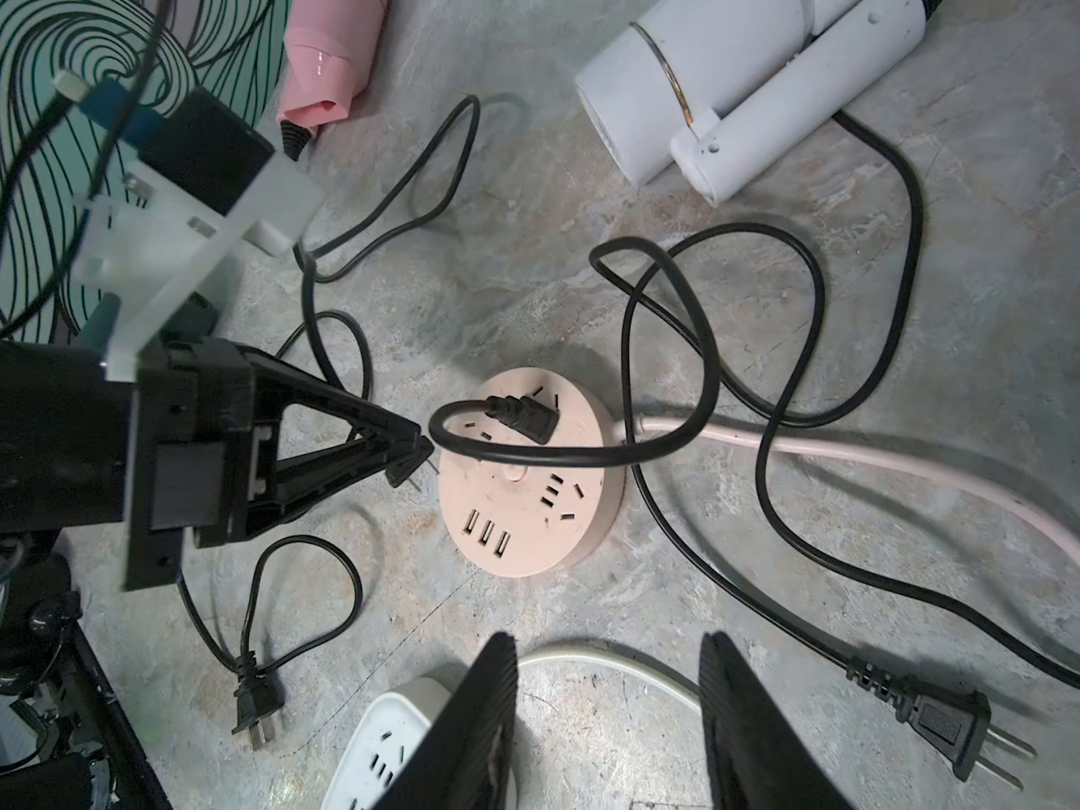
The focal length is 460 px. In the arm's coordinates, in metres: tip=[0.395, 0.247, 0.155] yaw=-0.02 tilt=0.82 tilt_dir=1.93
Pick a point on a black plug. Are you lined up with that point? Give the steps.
Black plug: at (522, 414)
Going straight down, the gripper lands at: (707, 592)
Offset right in the picture ≈ -0.087 m
Offset up in the picture ≈ 0.083 m
Picture right, in the arm's axes = (cos(yaw), sin(yaw)) = (cos(-0.02), sin(-0.02)) = (1.000, -0.020)
Picture up, in the arm's axes = (-sin(yaw), cos(yaw)) = (0.020, 1.000)
Move = offset right × picture right + offset up × picture up = -0.087 × (1.000, -0.020) + 0.083 × (0.020, 1.000) = (-0.085, 0.085) m
New position = tip + move = (0.395, 0.247) + (-0.085, 0.085) = (0.310, 0.332) m
Distance to move = √((-0.085)² + 0.085²) = 0.120 m
Lined up (within 0.02 m)? 0.120 ≥ 0.02, so no
